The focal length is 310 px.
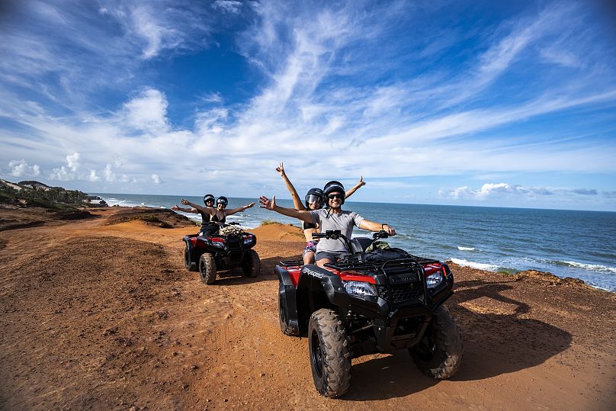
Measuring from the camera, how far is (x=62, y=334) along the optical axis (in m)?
4.29

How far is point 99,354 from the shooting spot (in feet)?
12.4

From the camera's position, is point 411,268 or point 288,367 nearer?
point 411,268

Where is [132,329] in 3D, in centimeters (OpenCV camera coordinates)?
(-257, 181, 457)

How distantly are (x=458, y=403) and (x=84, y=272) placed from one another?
8270 mm

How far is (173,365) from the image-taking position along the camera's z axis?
144 inches

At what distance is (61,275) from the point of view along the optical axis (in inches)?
284

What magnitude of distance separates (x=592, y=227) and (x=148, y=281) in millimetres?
75070

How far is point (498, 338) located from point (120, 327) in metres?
5.56

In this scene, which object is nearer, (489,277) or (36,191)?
(489,277)

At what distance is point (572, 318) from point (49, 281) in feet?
33.9

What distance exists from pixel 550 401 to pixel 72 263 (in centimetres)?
1008

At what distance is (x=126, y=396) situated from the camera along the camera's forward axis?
3.02 m

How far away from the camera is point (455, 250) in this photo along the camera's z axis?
75.8ft

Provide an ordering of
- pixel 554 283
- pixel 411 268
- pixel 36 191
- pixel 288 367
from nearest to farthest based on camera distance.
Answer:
pixel 411 268 → pixel 288 367 → pixel 554 283 → pixel 36 191

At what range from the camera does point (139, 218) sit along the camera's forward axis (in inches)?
902

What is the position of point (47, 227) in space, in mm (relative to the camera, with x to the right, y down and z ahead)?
(-14490, 1230, 17438)

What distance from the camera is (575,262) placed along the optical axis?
19672 mm

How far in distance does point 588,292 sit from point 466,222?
187 ft

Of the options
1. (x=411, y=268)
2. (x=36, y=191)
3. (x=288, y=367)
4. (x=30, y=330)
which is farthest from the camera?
(x=36, y=191)

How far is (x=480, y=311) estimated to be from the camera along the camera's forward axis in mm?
5848

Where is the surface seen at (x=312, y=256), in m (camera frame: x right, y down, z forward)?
(0.07, 0.75, 4.60)

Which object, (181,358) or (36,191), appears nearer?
(181,358)
